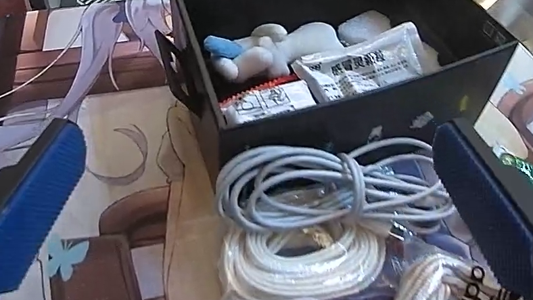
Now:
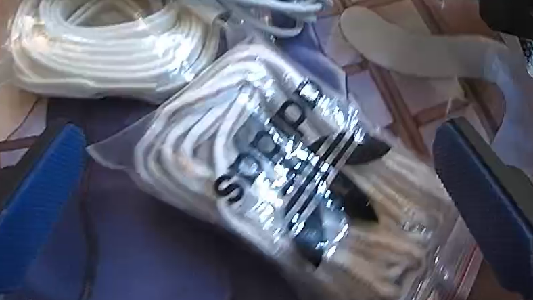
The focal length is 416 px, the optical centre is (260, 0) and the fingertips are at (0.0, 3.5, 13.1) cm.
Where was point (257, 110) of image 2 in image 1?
[453, 297]
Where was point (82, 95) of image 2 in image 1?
out of view
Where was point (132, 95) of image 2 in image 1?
[341, 299]
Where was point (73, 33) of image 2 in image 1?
[288, 264]
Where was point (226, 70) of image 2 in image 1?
[429, 280]
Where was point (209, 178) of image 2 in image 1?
out of view
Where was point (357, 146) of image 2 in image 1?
[509, 296]
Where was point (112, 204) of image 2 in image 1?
out of view
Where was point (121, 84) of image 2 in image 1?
[334, 295]
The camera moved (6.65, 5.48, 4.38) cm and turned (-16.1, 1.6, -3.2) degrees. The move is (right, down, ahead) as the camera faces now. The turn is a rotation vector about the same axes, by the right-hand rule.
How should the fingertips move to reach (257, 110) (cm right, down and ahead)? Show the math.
In image 1: (453, 297)
Lens distortion: too large to triangulate
Estimated depth: about 11.5 cm
Right of the camera = (x - centre x) * depth / focal length = (257 - 260) * 11.5 / 416 = -0.1 cm
Down from the camera = (y - centre y) * depth / focal length = (110 - 0) * 11.5 / 416 = 3.0 cm
Offset = (right, down, depth) - fingertips = (-0.1, 3.0, 11.5) - (0.0, 3.5, 13.1) = (-0.1, -0.5, -1.6) cm
Is that point where the fingertips would close? yes
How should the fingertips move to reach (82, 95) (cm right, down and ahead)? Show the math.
In image 1: out of view, so can't triangulate
Estimated depth: about 12.8 cm
Right of the camera: about -6.0 cm
Down from the camera: about 3.2 cm
Offset = (right, down, depth) - fingertips = (-6.0, 3.2, 12.8) - (0.0, 3.5, 13.1) = (-6.0, -0.3, -0.3) cm
Is that point where the fingertips would close? no
